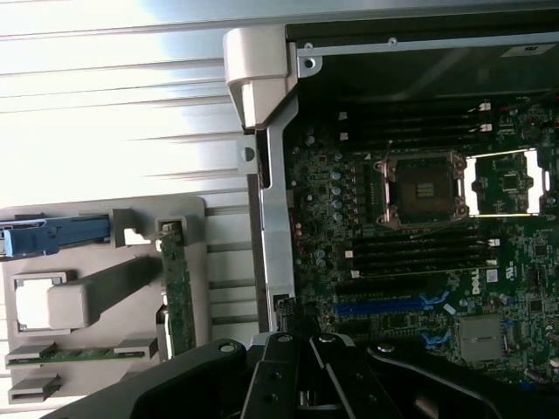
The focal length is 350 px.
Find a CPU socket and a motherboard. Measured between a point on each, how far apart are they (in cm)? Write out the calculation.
CPU socket: pixel (424, 183), depth ≈ 35.1 cm
Motherboard: pixel (424, 209), depth ≈ 35.2 cm
Gap across the image ≈ 2.6 cm
Depth gap = 35.2 - 35.1 = 0.1 cm
Straight-line distance = √(gap across the image² + depth gap²) = √(2.6² + 0.1²) = 2.6 cm
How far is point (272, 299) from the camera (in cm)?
20.5
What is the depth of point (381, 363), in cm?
9.8
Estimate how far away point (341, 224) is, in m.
0.353
